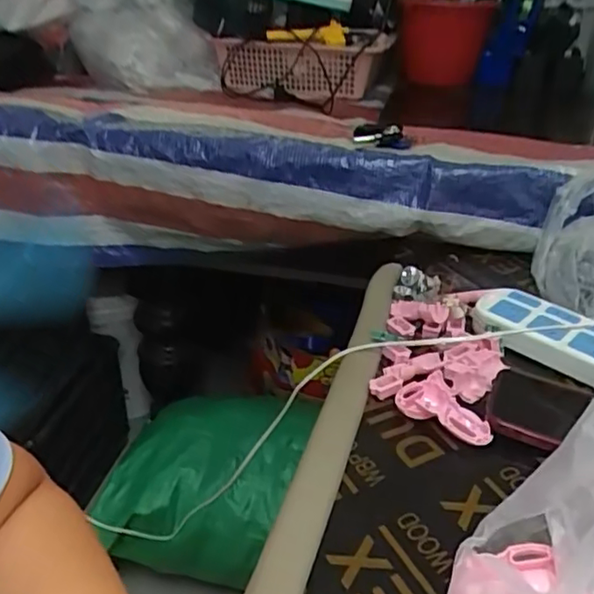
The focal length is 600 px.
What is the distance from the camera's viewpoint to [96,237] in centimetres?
89.5

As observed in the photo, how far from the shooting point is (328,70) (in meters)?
1.040

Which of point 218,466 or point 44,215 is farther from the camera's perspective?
point 218,466

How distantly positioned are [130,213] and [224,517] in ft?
1.686

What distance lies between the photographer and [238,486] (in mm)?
1027

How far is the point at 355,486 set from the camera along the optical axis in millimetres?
460

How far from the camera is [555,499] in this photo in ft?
1.188

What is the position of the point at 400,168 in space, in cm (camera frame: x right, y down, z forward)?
(12.8, -15.8, 74.0)

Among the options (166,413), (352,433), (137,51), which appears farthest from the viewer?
(166,413)

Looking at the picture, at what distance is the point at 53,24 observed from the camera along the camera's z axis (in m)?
1.187

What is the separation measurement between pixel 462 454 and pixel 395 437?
0.055 metres

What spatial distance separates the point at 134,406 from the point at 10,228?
2.095 ft

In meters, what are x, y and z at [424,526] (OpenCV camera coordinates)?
(0.091, 0.164, 0.428)

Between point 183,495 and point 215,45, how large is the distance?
802 mm

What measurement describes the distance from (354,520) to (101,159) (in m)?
0.610

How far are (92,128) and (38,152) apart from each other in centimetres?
8.8

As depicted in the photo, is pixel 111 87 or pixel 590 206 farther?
pixel 111 87

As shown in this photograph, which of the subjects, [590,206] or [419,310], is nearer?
[419,310]

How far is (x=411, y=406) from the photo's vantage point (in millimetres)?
517

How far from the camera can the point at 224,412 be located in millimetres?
1149

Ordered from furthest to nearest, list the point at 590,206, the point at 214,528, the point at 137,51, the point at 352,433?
the point at 137,51 > the point at 214,528 > the point at 590,206 > the point at 352,433

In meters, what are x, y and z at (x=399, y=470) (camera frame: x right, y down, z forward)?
(0.082, 0.139, 0.481)

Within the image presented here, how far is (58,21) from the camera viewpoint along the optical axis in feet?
3.872
